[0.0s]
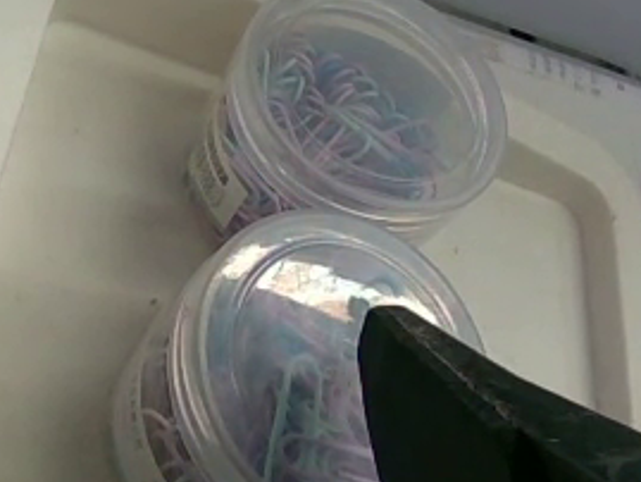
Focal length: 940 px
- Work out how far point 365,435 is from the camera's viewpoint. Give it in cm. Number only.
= 16.3
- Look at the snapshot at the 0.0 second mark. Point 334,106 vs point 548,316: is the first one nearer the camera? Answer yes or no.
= Yes
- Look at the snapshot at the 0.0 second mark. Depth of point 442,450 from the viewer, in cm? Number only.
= 11.6
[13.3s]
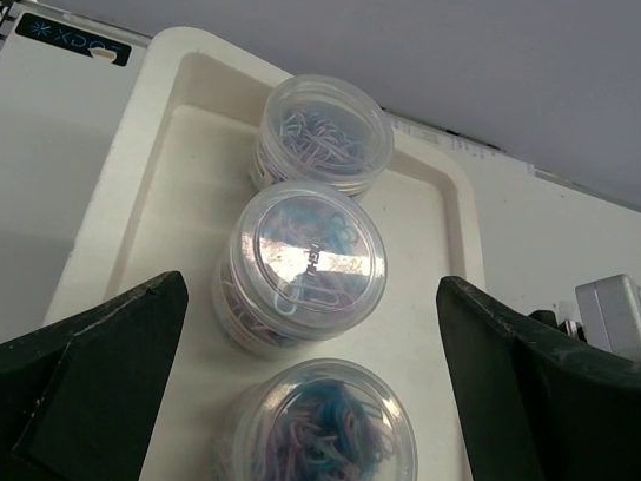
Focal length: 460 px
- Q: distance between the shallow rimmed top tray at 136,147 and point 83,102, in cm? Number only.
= 36.6
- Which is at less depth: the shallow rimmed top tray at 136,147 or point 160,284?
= point 160,284
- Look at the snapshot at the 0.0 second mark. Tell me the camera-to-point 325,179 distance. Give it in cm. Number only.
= 18.9
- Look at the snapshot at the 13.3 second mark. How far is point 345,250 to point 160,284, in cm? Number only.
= 6.9
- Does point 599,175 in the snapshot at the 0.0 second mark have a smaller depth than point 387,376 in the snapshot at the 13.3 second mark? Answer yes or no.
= No
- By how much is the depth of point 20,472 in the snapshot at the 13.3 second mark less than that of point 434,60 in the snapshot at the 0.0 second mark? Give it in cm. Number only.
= 14.1
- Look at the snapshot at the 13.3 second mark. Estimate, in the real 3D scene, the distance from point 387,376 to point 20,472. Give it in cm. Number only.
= 16.6
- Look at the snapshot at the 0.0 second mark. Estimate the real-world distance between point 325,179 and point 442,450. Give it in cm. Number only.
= 8.3
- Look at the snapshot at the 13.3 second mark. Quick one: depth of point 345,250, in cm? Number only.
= 17.4
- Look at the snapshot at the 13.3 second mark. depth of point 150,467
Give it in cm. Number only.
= 16.6
